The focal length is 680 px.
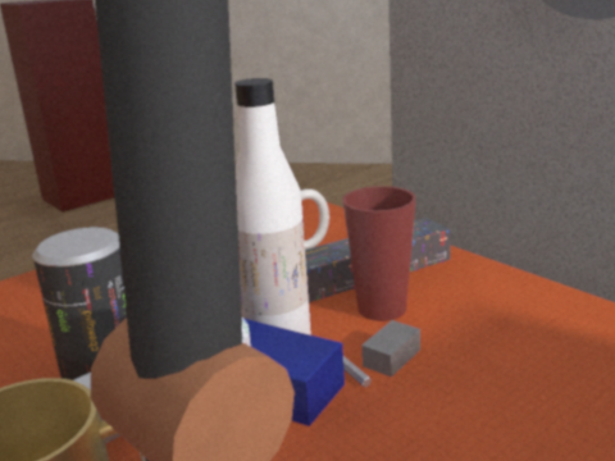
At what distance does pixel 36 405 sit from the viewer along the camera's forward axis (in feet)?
1.440

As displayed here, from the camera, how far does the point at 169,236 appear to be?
279mm

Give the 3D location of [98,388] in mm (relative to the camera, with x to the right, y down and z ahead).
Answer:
(-100, 75, 332)

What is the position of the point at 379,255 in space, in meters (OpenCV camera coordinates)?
(0.064, 0.022, 0.596)

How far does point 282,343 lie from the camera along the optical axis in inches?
20.86

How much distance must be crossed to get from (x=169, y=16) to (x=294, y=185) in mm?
306

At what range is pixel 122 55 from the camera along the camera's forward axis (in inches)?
10.16

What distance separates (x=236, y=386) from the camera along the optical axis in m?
0.302

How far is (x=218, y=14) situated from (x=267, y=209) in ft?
0.922

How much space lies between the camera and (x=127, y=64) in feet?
0.846

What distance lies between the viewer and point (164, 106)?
26.1cm

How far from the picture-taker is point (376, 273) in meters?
0.606

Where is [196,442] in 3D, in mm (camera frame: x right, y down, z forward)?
(-47, 90, 294)

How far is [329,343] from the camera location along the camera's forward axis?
1.722 ft

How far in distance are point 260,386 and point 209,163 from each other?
10.7 cm
